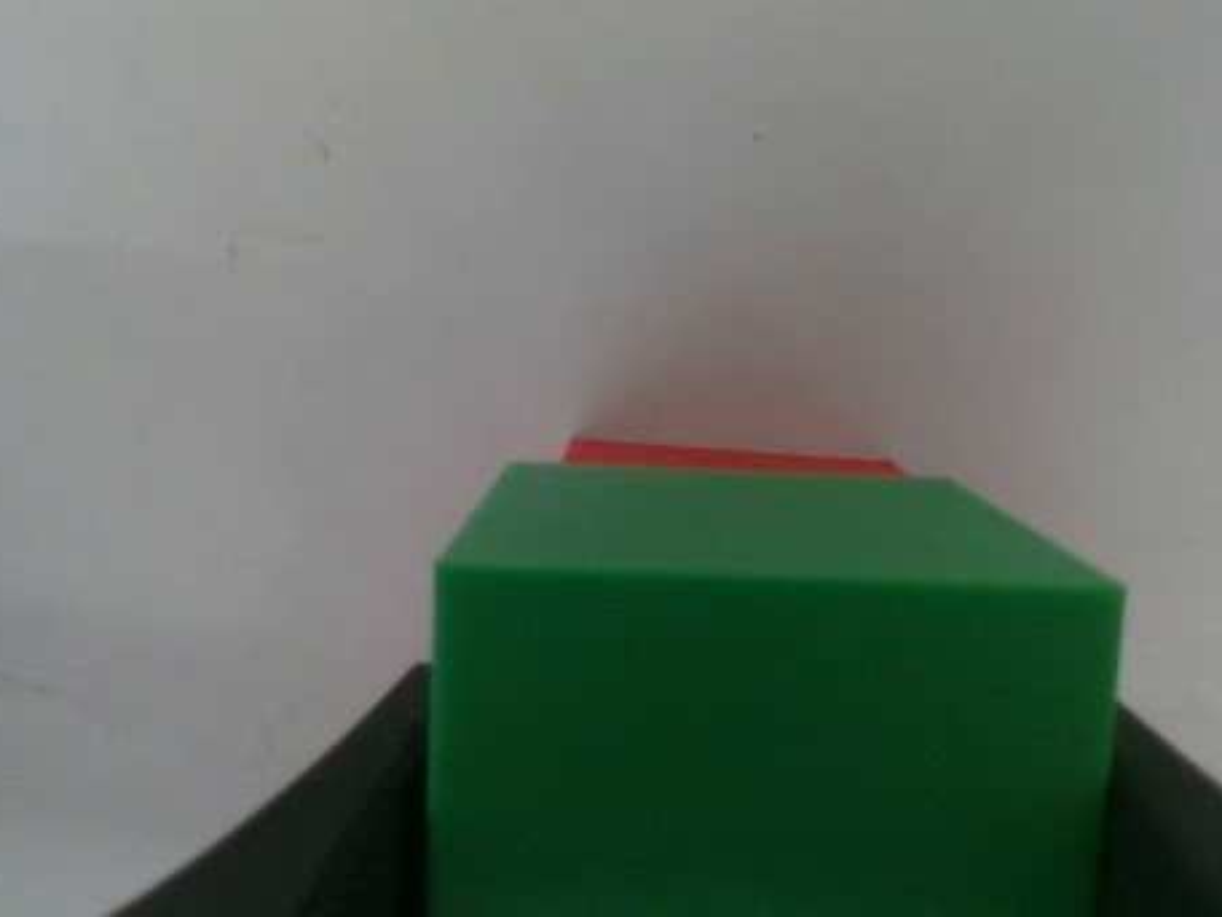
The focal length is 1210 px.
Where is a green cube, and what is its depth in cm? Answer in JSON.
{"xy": [778, 730], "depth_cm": 9.3}
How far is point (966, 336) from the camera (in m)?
0.186
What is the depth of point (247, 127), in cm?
18.1
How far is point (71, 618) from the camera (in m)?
0.191
